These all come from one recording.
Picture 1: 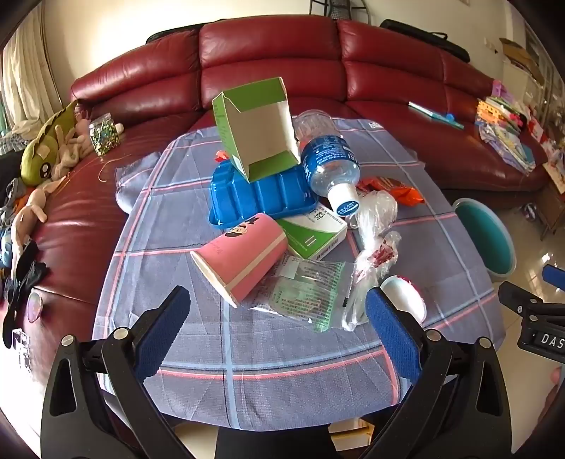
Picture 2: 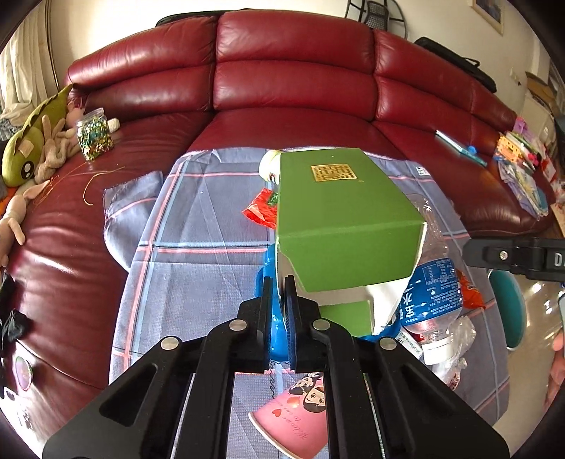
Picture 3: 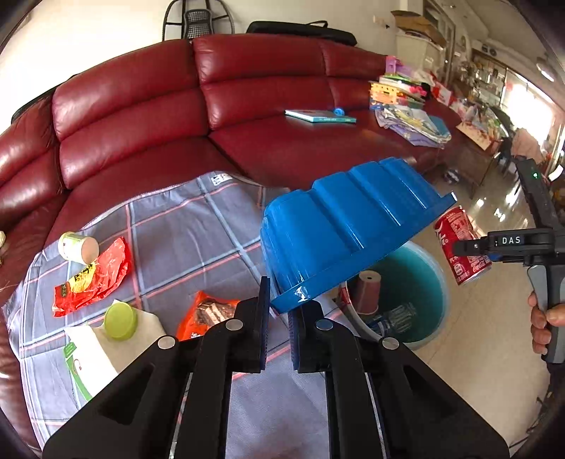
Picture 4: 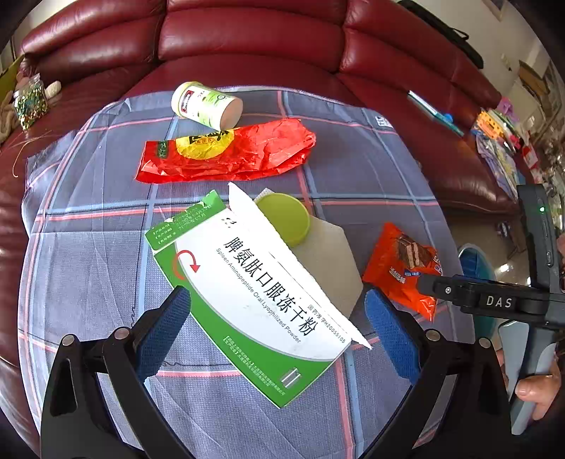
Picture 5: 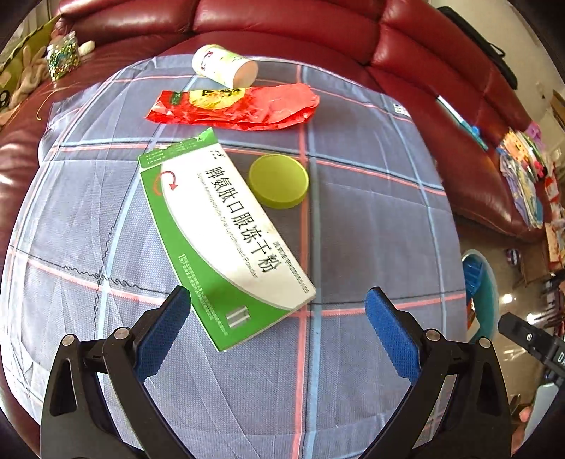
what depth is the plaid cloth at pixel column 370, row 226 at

about 20.2 centimeters

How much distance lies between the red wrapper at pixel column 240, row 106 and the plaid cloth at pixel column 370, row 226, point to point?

about 20.3 centimeters

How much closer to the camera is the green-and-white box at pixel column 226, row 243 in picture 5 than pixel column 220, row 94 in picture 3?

66.5 centimeters

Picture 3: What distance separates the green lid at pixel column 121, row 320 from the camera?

about 21.7 centimeters

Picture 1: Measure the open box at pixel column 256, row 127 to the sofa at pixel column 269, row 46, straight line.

about 95.5 centimeters

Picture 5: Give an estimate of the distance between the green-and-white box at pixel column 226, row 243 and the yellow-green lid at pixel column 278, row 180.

about 8.4 centimeters

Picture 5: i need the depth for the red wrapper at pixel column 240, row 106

about 23.1 centimeters

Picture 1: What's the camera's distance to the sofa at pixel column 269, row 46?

about 76.1 centimeters

